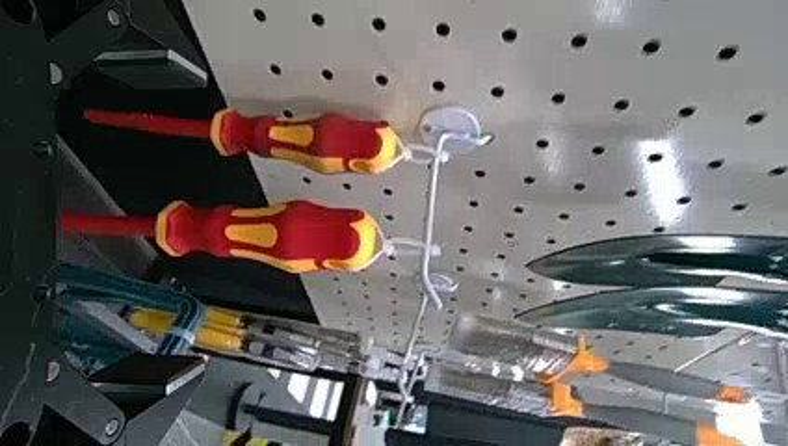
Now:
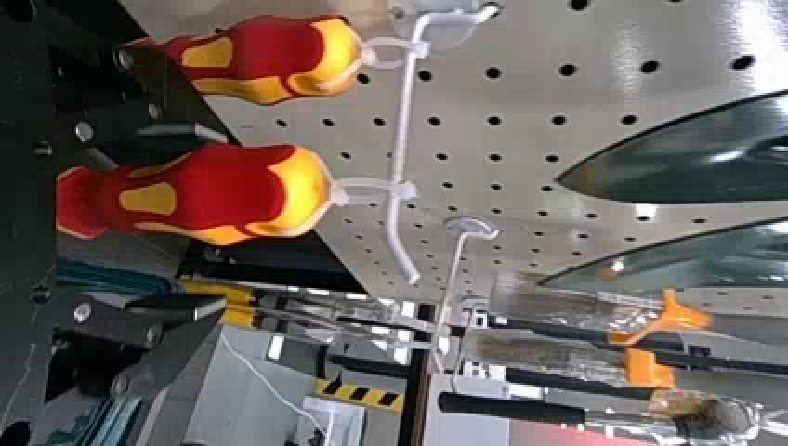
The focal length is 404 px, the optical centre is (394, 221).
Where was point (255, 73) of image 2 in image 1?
[328, 154]
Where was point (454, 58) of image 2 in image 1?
[456, 160]
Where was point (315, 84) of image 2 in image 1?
[368, 167]
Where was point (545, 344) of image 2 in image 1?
[491, 377]
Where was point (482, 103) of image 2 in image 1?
[468, 191]
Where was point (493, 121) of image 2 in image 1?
[473, 204]
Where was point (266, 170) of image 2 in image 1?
[348, 225]
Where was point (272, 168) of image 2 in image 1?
[352, 224]
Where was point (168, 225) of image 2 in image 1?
[260, 253]
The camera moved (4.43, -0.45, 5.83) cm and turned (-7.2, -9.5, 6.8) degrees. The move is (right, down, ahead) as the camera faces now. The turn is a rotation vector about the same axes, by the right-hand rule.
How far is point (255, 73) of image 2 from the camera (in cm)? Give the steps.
Same point in image 1: (328, 154)
Lens distortion: small
With the camera's turn undone = (328, 154) rotated by (7.2, 9.5, -6.8) degrees = (384, 106)
Parallax in x = 384 - 255 = 129 px
Pixels from centre = 384 - 394 = -10 px
Depth = (focal length * move right - pixels from centre * move ahead) / parallax = (404 * 4.43 - (-10) * 5.83) / 129 = (1789.72 - (-58.3)) / 129 = 1848.02 / 129 = 14.3 cm
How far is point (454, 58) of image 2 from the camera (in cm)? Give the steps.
Same point in image 1: (456, 160)
Lens distortion: small
With the camera's turn undone = (456, 160) rotated by (7.2, 9.5, -6.8) degrees = (518, 92)
Parallax in x = 518 - 454 = 64 px
Pixels from centre = 518 - 394 = 124 px
Depth = (focal length * move right - pixels from centre * move ahead) / parallax = (404 * 4.43 - 124 * 5.83) / 64 = (1789.72 - 722.92) / 64 = 1066.8 / 64 = 16.7 cm
